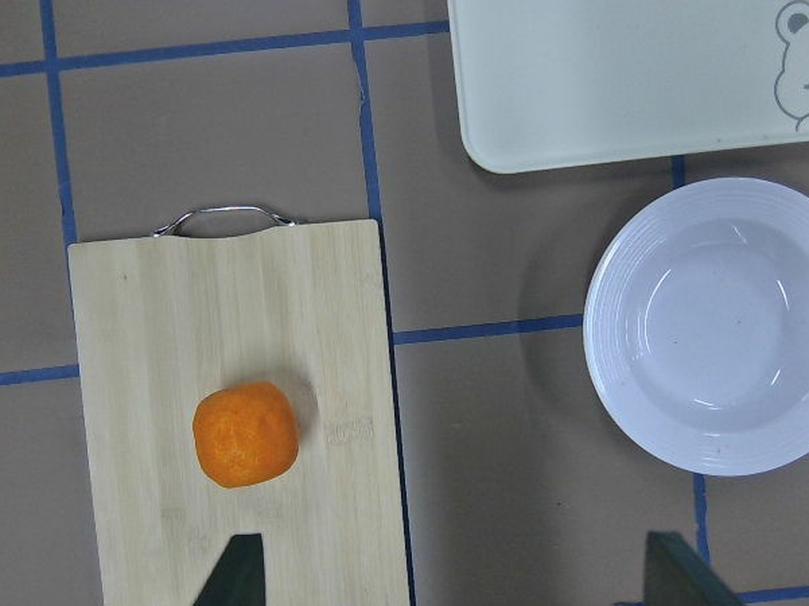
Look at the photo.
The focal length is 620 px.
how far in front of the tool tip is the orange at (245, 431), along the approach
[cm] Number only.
26.6
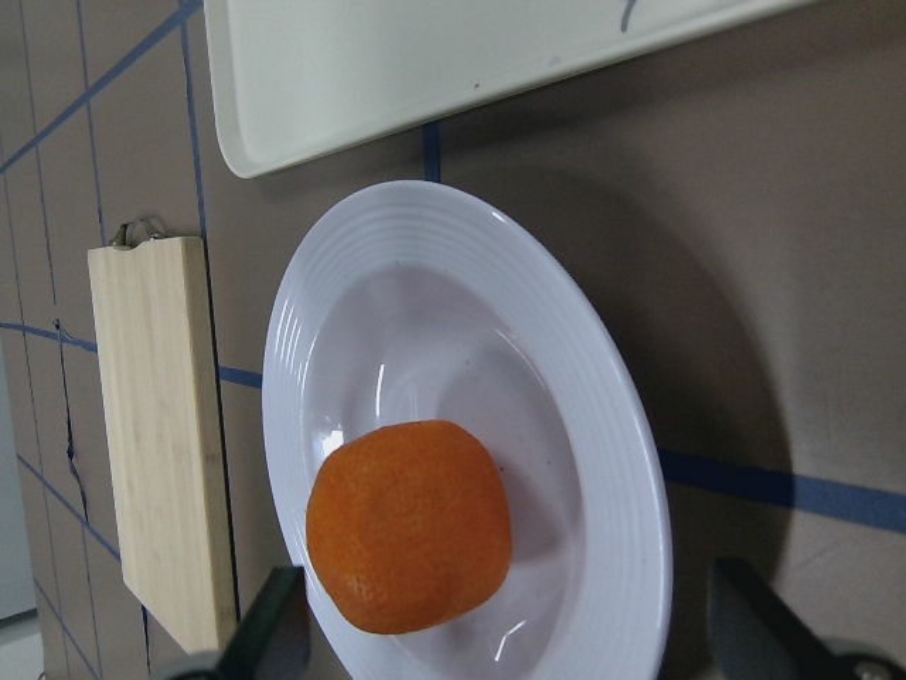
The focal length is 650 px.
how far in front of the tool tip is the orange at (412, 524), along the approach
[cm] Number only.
4.5
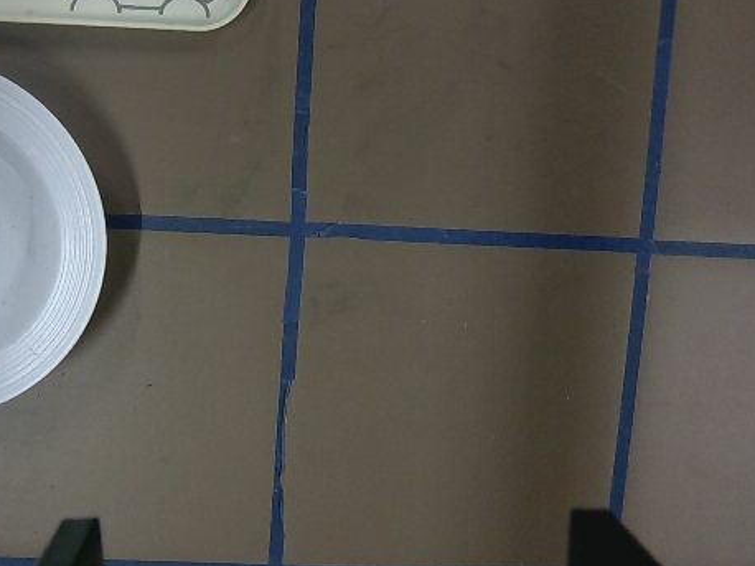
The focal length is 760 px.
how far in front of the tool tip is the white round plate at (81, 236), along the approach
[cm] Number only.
31.6
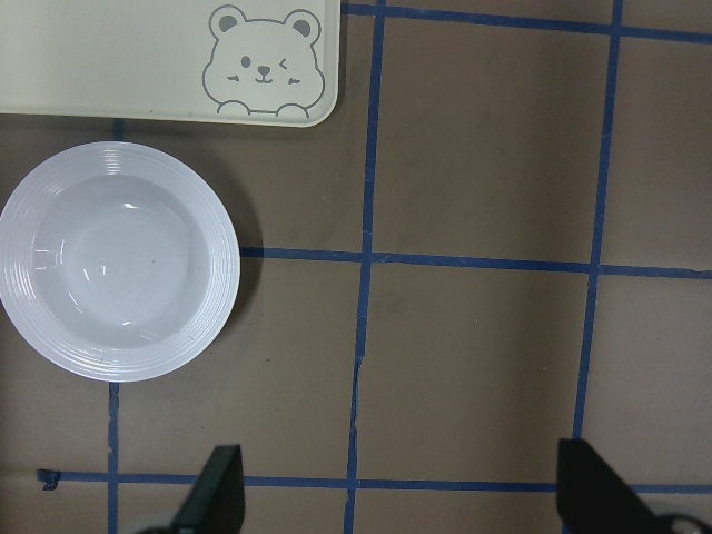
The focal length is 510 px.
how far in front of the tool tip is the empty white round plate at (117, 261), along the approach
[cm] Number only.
34.2
